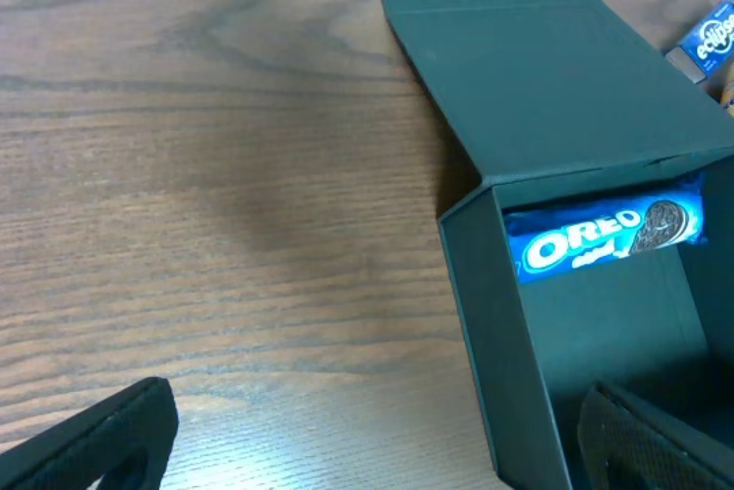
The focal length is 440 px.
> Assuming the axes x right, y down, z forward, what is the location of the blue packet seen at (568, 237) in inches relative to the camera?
(5.0, -0.2, 11.4)
